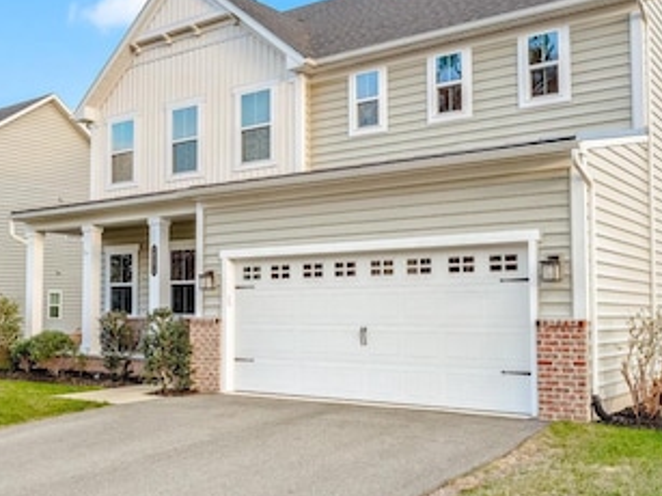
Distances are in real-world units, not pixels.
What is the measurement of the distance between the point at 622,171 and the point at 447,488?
613cm

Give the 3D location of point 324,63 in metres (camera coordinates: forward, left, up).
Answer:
(14.34, 0.13, 3.51)

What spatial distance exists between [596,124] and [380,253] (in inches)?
154

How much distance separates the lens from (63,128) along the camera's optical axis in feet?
87.9

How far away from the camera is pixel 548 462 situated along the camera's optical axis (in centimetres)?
743

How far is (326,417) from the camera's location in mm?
10068

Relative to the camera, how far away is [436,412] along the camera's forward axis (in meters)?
10.2

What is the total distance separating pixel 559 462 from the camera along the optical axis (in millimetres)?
7402

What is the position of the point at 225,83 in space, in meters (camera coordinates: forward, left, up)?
(15.58, 2.20, 3.42)

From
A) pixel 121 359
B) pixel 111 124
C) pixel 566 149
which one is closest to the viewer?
pixel 566 149

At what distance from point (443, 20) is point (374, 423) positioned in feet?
24.4

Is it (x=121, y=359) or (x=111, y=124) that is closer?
(x=121, y=359)

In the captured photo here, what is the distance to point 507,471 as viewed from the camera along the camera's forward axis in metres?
7.16

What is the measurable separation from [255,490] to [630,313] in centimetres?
678

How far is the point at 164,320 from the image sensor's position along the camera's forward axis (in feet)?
43.1

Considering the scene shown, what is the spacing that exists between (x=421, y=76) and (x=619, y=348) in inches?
231

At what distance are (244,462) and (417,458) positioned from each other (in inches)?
68.7

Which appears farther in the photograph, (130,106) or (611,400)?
(130,106)

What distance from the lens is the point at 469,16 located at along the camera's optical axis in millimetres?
13038

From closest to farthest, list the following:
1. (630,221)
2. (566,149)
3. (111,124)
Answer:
1. (566,149)
2. (630,221)
3. (111,124)

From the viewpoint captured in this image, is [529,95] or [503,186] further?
[529,95]

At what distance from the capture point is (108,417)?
10456 millimetres

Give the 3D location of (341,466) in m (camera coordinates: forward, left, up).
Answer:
(7.45, -0.10, -2.13)
